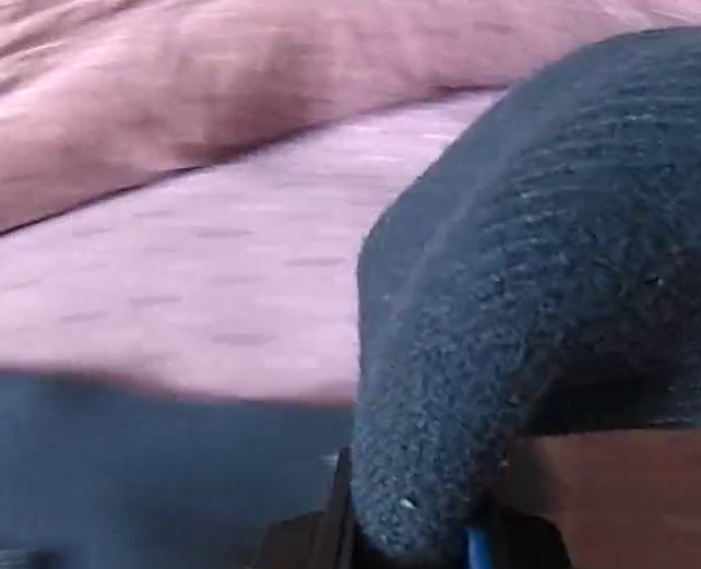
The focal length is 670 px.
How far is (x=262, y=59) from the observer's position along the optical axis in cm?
50.6

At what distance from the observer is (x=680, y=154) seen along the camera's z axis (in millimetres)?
79

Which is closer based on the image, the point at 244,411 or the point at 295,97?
the point at 244,411

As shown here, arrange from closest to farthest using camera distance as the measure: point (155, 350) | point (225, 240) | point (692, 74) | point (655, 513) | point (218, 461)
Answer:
point (692, 74), point (655, 513), point (218, 461), point (155, 350), point (225, 240)

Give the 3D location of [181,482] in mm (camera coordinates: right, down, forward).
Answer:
(-78, 90, 293)

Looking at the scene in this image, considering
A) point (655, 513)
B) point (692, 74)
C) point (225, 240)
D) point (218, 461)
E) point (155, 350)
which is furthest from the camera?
point (225, 240)

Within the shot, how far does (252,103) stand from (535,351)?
1.542 ft

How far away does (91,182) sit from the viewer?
50.5cm

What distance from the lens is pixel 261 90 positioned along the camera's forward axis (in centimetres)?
51.5

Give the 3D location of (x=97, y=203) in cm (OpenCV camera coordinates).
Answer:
(-20.6, -6.5, 52.0)

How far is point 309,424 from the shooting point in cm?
31.3

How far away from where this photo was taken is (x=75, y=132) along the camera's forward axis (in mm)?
481

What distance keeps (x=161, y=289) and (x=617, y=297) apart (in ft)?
1.223

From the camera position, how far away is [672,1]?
1.879 feet

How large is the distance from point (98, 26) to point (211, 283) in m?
0.290

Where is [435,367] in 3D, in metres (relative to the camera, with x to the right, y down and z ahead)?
(0.011, 0.011, 0.089)

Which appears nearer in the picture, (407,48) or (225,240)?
(225,240)

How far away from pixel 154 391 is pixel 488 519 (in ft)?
0.976

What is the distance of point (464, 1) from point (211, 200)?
0.263m

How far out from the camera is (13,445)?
0.319m

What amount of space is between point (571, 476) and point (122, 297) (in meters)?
0.294

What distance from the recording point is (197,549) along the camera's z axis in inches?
10.35

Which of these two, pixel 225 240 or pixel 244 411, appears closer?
pixel 244 411
